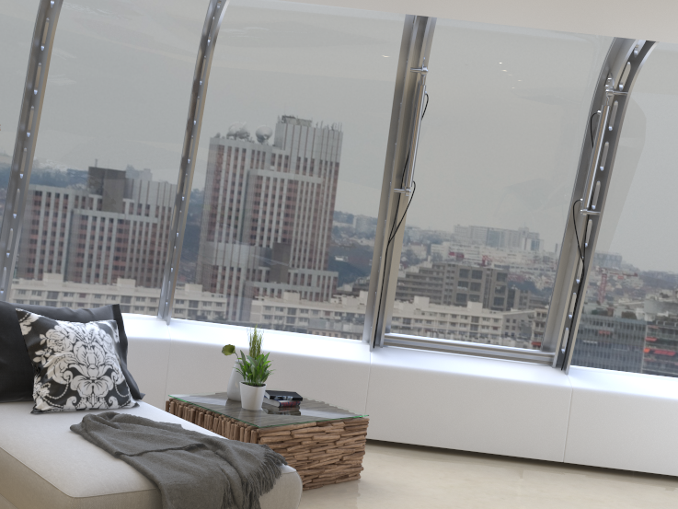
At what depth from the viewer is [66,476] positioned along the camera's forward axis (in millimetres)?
3208

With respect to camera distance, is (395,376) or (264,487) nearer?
(264,487)

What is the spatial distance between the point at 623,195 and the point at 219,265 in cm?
320

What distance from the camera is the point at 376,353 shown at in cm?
637

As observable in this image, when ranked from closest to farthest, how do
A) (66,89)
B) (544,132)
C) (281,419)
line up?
(281,419) → (66,89) → (544,132)

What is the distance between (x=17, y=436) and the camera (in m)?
3.67

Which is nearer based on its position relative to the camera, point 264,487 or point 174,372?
point 264,487

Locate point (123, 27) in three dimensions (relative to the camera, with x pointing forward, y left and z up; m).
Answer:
(5.75, 1.51, 1.60)

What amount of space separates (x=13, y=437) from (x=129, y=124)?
117 inches

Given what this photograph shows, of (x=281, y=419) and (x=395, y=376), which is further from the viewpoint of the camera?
(x=395, y=376)

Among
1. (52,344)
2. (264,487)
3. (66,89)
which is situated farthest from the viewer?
(66,89)

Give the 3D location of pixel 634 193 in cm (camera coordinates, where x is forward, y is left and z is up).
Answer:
(630, -226, 46)

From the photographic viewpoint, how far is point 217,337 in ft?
20.8

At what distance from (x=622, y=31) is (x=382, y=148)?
203cm

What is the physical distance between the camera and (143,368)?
20.1 feet

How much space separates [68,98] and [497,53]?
3.08 meters

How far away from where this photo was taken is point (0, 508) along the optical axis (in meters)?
3.47

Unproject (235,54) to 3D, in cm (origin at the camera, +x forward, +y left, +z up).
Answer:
(609, 77, 148)

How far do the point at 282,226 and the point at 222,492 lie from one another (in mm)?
3324

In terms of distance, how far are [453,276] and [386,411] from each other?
1212 millimetres

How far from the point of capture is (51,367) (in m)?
4.20

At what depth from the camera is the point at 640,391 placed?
6257 mm

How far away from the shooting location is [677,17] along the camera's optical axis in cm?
443
